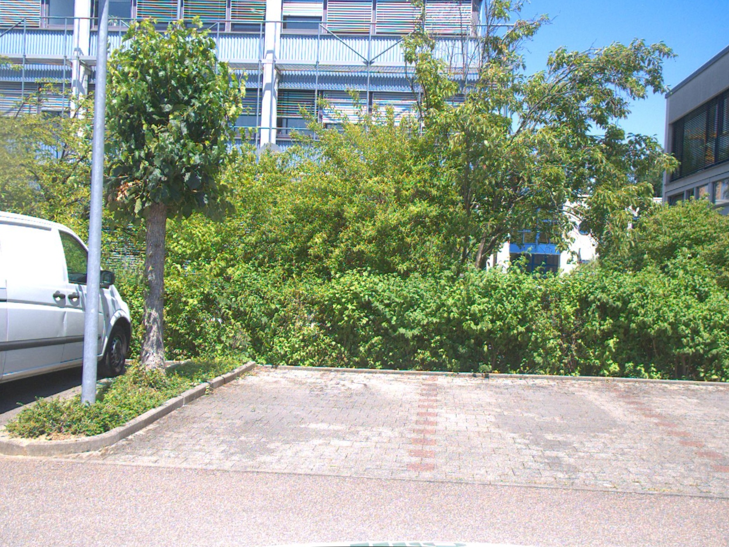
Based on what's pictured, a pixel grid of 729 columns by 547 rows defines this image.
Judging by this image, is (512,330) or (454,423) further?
(512,330)

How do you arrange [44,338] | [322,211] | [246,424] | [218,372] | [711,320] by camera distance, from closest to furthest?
[246,424] < [44,338] < [218,372] < [711,320] < [322,211]

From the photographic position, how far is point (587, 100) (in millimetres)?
14518

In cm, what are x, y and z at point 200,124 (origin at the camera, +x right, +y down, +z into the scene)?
(-177, -154, 795)

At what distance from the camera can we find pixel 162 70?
7.67 m

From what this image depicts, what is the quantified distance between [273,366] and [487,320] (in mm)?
3094

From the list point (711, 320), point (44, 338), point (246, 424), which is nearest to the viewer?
point (246, 424)

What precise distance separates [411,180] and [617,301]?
11.7ft

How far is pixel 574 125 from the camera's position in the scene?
14331 mm

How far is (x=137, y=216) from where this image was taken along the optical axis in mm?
8326

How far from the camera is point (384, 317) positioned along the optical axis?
418 inches

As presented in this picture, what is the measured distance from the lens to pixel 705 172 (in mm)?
28857

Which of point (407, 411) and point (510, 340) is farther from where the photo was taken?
point (510, 340)

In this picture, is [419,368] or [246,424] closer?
[246,424]

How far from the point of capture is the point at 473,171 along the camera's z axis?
11.2m

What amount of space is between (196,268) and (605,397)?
6.84 meters

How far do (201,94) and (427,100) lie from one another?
581 cm

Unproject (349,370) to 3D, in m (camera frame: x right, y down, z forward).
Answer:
(-0.21, 1.31, 10.39)

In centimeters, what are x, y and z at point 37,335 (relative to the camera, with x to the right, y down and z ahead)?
(-331, 59, 746)

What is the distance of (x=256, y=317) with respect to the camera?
11.0 meters

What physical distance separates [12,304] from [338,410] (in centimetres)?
330

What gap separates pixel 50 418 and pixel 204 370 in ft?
9.31

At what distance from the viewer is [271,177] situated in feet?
38.2
